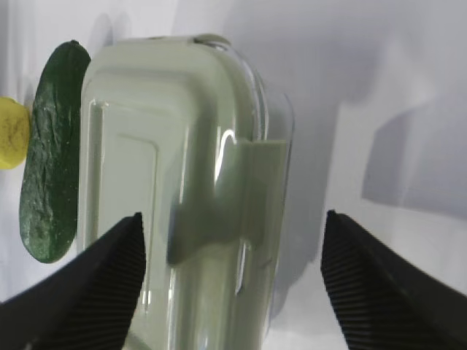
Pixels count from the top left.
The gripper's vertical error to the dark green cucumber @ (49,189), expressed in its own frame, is 5.4cm down.
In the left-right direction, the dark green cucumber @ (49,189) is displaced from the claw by 13.0cm to the left.
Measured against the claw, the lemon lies left.
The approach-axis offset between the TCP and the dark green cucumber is 13.4cm.
